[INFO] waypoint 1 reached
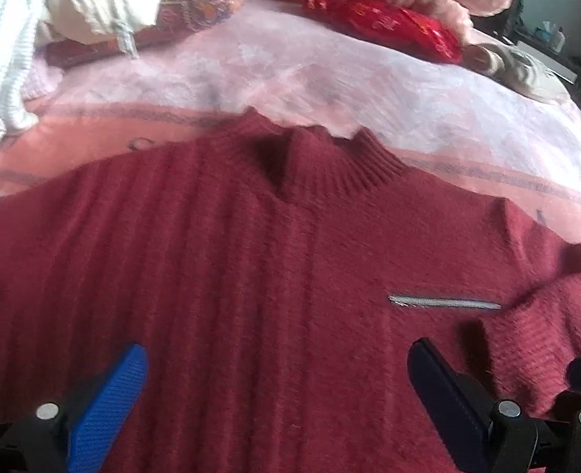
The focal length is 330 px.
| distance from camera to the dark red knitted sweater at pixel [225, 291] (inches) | 7.0 |
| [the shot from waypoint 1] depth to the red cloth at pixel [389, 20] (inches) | 17.8 |
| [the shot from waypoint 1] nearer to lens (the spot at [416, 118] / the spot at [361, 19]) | spot at [416, 118] |
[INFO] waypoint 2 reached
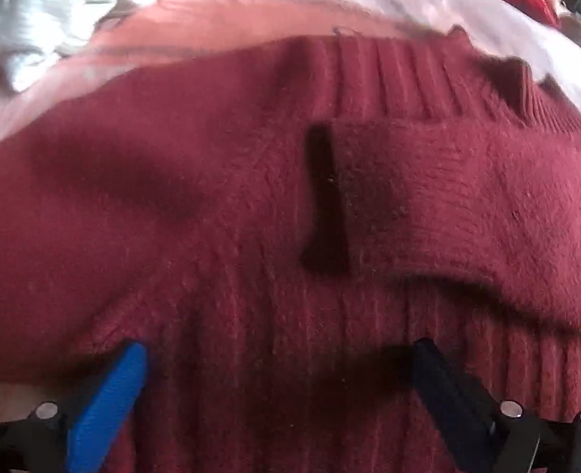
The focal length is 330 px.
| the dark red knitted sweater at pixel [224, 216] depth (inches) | 4.7 |
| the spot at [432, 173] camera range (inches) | 5.2 |
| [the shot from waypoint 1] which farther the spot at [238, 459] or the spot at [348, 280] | spot at [348, 280] |
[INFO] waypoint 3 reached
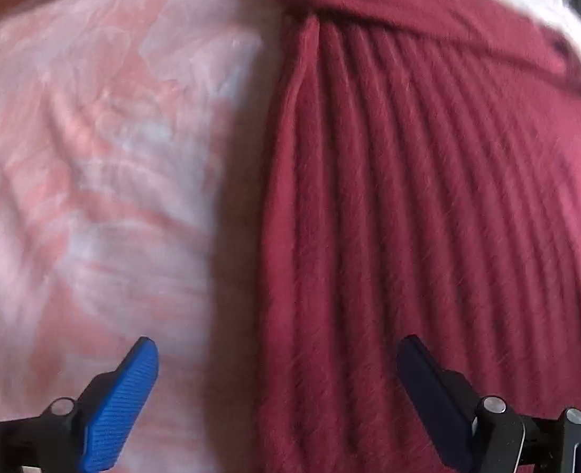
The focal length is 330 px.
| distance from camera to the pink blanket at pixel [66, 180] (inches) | 6.9 |
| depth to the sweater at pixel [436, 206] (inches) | 7.0 |
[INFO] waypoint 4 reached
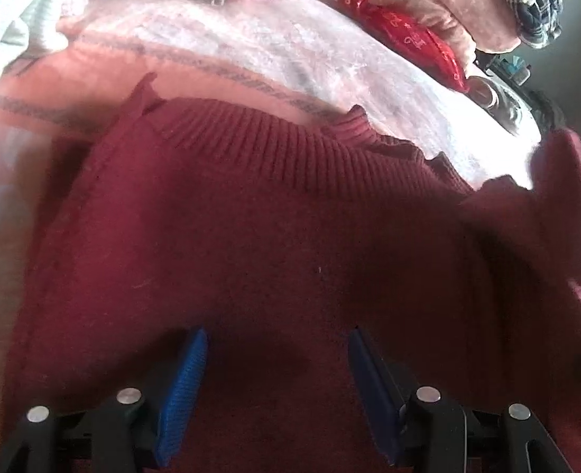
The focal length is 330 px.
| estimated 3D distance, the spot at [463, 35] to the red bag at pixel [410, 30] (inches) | 7.2 |
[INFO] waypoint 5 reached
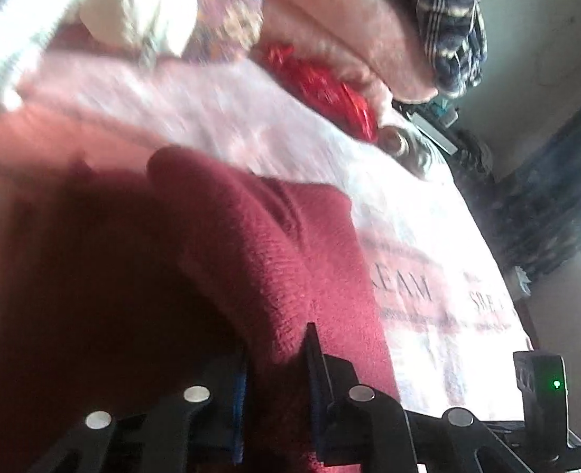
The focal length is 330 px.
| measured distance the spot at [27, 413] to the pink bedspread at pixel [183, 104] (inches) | 14.7 |
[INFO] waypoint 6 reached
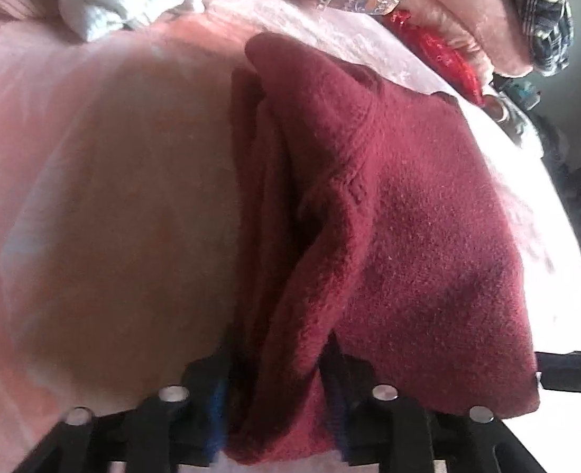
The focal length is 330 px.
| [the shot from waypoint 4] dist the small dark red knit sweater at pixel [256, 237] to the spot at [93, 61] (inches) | 8.1 |
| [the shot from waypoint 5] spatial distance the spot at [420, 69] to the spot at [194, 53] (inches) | 22.1 |
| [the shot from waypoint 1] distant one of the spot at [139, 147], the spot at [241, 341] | spot at [139, 147] |
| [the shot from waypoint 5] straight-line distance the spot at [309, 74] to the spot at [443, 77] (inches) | 13.3 |
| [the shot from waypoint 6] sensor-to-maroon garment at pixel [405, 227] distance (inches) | 6.0 |
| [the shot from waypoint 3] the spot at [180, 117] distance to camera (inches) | 7.8 |
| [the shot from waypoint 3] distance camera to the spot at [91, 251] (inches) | 6.3 |
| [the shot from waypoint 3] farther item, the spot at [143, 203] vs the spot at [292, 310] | spot at [143, 203] |
